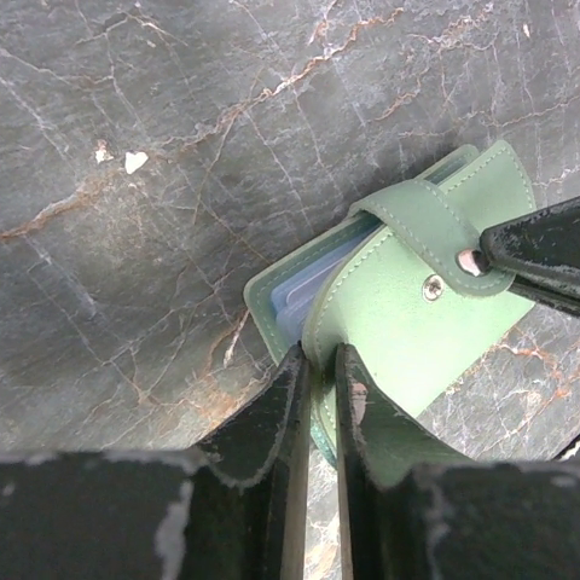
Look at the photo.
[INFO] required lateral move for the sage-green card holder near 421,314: right
